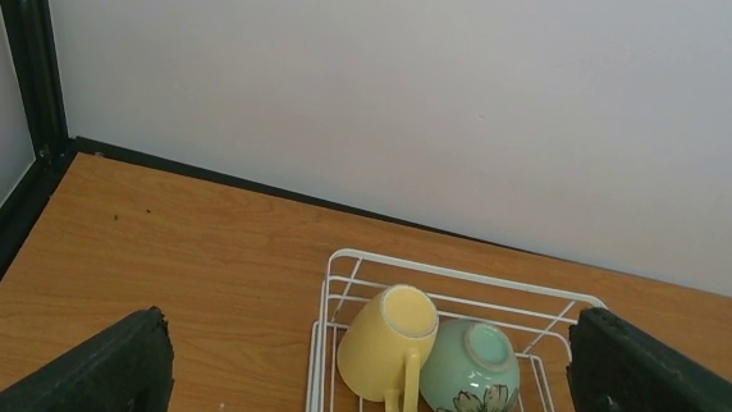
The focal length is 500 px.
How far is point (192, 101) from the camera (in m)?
0.568
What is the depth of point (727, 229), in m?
0.662
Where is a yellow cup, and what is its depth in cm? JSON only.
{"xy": [385, 347], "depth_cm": 44.2}
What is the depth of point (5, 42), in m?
0.491
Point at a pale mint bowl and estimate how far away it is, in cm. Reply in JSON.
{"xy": [471, 376], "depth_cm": 48.9}
